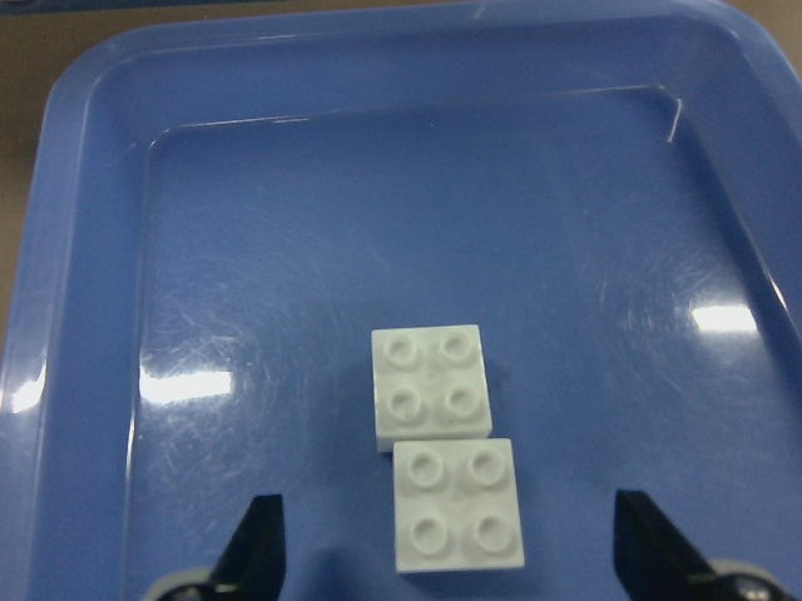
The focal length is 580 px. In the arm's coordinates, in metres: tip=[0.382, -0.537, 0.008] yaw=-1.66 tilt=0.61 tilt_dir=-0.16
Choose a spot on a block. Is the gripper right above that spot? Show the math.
Block: at (455, 493)
Going straight down, the gripper lands at: (447, 514)
Offset right in the picture ≈ 0.001 m
Offset up in the picture ≈ 0.003 m
Picture right, in the arm's axes = (cos(yaw), sin(yaw)) = (cos(-1.66), sin(-1.66)) = (-0.089, -0.996)
Picture up, in the arm's axes = (-sin(yaw), cos(yaw)) = (0.996, -0.089)
Move = offset right * picture right + offset up * picture up = 0.001 * (-0.089, -0.996) + 0.003 * (0.996, -0.089) = (0.003, -0.001) m
New position = tip + move = (0.382, -0.537) + (0.003, -0.001) = (0.385, -0.538) m
Length of the move = sqrt(0.003^2 + (-0.001)^2) = 0.003 m
Lined up (within 0.02 m)? 0.003 < 0.02, so yes
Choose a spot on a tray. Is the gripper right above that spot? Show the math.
Tray: at (560, 175)
Going straight down, the gripper lands at: (447, 514)
Offset right in the picture ≈ 0.050 m
Offset up in the picture ≈ 0.122 m
Picture right, in the arm's axes = (cos(yaw), sin(yaw)) = (cos(-1.66), sin(-1.66)) = (-0.089, -0.996)
Picture up, in the arm's axes = (-sin(yaw), cos(yaw)) = (0.996, -0.089)
Move = offset right * picture right + offset up * picture up = 0.050 * (-0.089, -0.996) + 0.122 * (0.996, -0.089) = (0.117, -0.061) m
New position = tip + move = (0.382, -0.537) + (0.117, -0.061) = (0.499, -0.598) m
Length of the move = sqrt(0.117^2 + (-0.061)^2) = 0.132 m
Lined up (within 0.02 m)? 0.132 >= 0.02, so no
